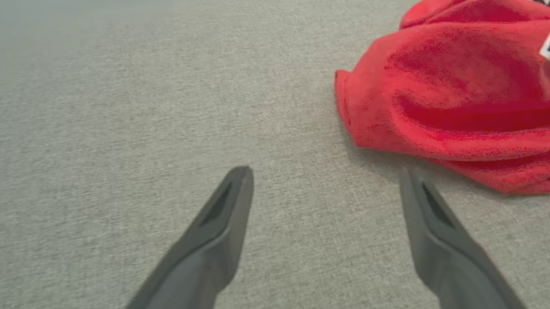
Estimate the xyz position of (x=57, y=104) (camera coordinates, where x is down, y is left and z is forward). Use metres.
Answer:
(-0.031, 0.134, 0.242)

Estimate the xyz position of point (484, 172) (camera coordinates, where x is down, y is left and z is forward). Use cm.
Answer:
(0.9, -10.0, 16.8)

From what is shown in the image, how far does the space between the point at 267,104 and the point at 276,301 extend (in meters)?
0.119

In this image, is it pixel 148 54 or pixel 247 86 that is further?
pixel 148 54

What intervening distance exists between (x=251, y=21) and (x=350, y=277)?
0.221 m

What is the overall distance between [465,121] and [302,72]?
0.379 ft

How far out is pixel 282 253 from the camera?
162mm

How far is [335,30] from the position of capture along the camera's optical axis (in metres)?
0.284

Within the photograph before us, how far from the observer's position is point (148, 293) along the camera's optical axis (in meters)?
0.072

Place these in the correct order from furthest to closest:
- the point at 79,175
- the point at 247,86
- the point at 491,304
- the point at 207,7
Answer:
the point at 207,7
the point at 247,86
the point at 79,175
the point at 491,304

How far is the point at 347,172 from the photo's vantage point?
0.189m

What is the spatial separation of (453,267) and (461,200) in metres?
0.110

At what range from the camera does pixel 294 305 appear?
148mm

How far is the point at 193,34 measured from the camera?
29.3 cm

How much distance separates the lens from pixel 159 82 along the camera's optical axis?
251 millimetres

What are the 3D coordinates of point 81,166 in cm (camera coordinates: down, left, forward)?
(0.6, 10.0, 20.3)

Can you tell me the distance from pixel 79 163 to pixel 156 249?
7.3cm

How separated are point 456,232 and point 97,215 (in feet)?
0.528

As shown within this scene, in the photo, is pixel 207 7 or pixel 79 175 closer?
pixel 79 175

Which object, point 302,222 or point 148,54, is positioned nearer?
point 302,222

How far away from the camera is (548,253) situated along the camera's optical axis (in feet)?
0.500

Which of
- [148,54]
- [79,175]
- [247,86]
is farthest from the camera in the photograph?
[148,54]

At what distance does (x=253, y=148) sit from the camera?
0.203 metres
